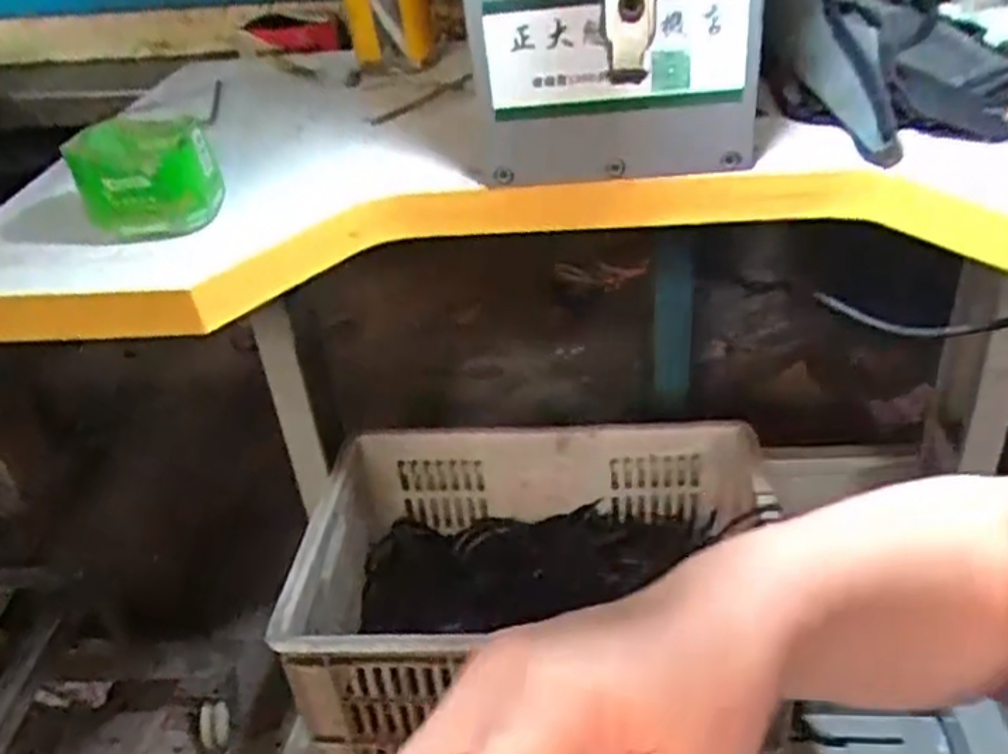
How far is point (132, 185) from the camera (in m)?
0.569
